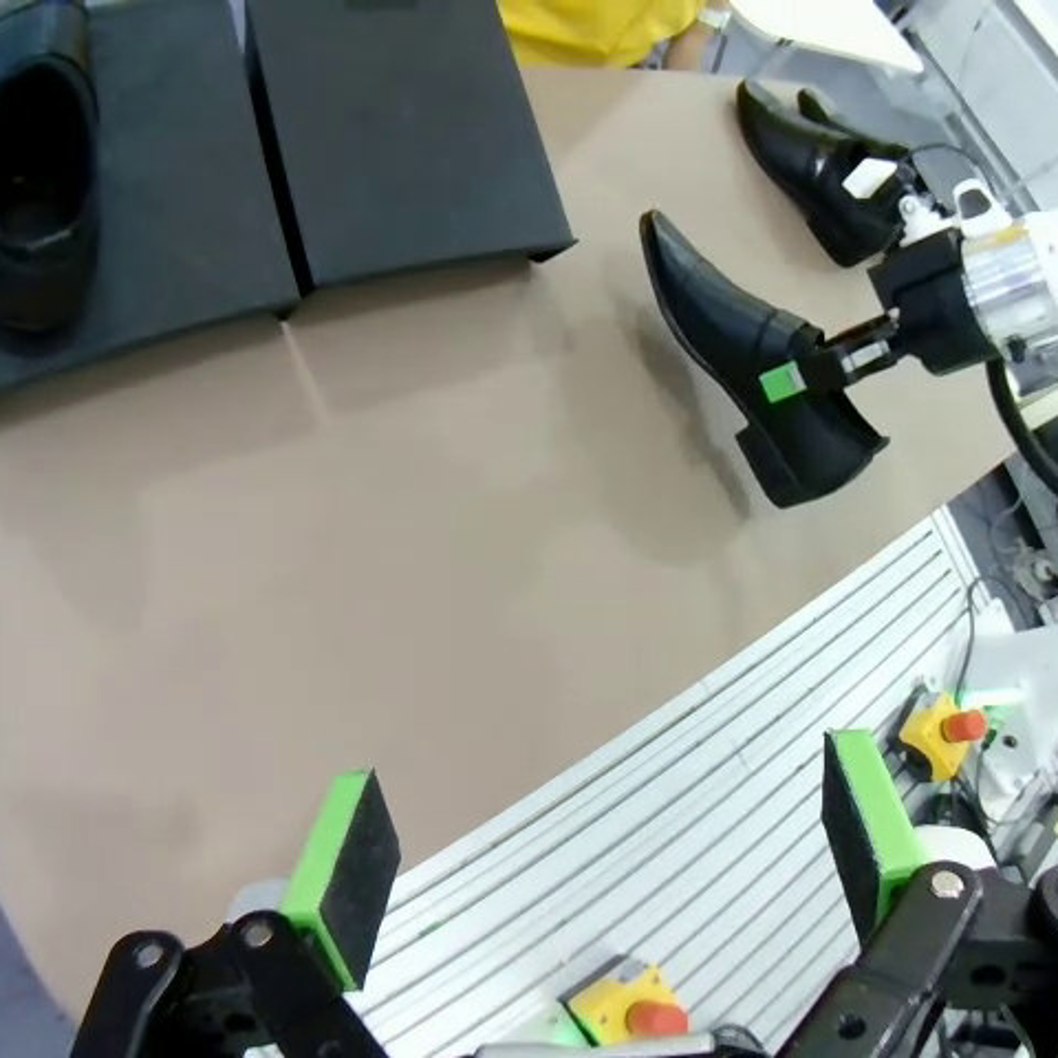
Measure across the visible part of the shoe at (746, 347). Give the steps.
Actual span: about 8.3 cm
Edges: (707, 372), (798, 317)
Apparent span = sqrt((798 - 707)^2 + (372 - 317)^2) = 106 px
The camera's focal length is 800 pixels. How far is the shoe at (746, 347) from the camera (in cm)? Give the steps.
Depth = focal length * actual span / apparent span = 800 * 8.3 / 106 = 62.6 cm
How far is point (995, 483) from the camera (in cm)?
264.7
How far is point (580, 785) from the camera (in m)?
0.675
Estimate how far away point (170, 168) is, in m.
0.404
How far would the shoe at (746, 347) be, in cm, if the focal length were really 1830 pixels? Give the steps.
Depth = focal length * actual span / apparent span = 1830 * 8.3 / 106 = 143.3 cm
